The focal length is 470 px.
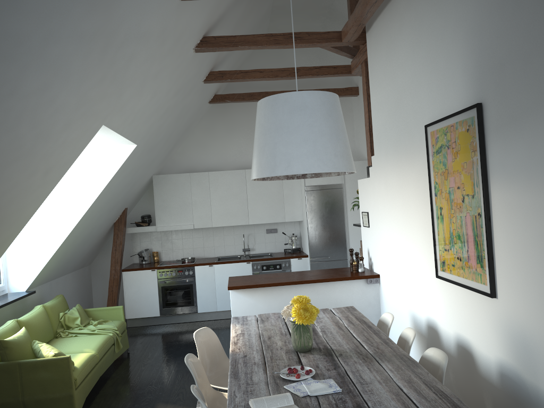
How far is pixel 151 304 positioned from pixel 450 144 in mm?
5493

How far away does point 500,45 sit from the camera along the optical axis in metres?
2.62

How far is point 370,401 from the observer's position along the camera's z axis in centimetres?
232

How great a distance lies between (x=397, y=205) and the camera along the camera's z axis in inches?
176

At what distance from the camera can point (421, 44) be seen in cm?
369

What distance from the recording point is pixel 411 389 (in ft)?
7.99

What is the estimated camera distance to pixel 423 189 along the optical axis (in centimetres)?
384

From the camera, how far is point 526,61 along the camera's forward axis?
2.40 meters

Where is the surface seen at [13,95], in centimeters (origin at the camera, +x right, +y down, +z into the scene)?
(-146, -61, 265)

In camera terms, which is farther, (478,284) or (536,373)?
(478,284)

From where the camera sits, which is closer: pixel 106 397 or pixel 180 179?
pixel 106 397

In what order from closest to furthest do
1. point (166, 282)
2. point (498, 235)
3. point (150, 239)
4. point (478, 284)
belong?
point (498, 235) → point (478, 284) → point (166, 282) → point (150, 239)

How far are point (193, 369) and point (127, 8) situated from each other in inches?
96.8

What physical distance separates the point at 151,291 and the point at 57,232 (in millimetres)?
2153

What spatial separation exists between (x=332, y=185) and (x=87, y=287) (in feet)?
14.2

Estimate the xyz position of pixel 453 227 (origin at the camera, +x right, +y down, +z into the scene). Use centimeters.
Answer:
(127, 16, 328)

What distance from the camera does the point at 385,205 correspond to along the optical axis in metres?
4.83

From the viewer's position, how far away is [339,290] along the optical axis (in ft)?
17.2

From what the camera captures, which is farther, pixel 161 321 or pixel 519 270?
pixel 161 321

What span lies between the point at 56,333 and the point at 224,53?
163 inches

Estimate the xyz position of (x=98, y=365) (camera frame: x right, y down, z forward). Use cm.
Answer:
(-174, 162, 472)

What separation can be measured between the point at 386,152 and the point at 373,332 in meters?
1.94

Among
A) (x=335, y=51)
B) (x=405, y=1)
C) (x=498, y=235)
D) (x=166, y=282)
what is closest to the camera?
(x=498, y=235)
